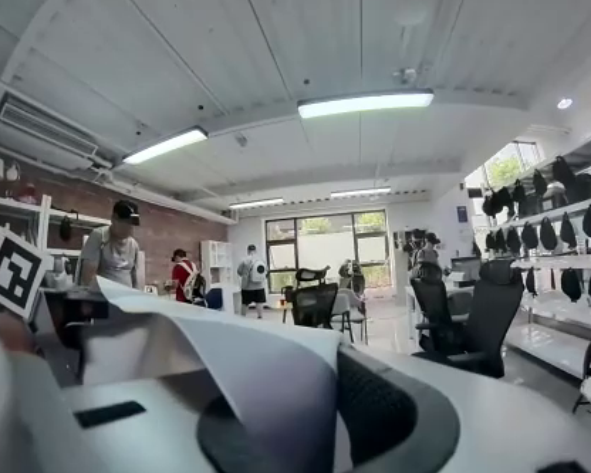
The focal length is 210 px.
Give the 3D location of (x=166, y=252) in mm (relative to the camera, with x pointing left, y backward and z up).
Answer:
(2656, -4231, -307)

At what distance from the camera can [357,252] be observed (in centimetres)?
445.5

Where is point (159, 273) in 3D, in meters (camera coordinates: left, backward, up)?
(2.674, -3.966, -0.698)

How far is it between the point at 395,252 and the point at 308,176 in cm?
239.5

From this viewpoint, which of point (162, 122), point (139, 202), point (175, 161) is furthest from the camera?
point (139, 202)

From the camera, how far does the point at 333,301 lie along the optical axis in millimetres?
1972

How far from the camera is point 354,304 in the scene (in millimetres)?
2766

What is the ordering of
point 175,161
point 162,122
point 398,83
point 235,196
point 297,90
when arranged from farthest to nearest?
1. point 235,196
2. point 175,161
3. point 162,122
4. point 297,90
5. point 398,83

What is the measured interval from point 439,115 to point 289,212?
3.524m

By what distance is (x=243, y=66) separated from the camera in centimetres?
159.3

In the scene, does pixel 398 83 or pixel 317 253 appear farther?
pixel 317 253

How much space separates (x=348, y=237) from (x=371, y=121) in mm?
2652

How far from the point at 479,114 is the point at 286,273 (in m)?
4.462

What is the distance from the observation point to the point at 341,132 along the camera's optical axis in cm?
260.5

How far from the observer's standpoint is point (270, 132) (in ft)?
8.603

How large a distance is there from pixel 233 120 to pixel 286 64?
2.774 feet

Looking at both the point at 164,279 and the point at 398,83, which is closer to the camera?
the point at 398,83

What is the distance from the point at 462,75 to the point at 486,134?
135.8 centimetres

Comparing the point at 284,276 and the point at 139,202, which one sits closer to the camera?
the point at 139,202

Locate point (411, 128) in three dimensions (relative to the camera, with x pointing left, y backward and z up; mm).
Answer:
(-1463, -2364, 1444)

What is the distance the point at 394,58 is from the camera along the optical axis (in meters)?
1.402

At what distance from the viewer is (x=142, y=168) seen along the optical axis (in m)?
3.220

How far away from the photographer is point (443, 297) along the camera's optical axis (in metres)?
1.297
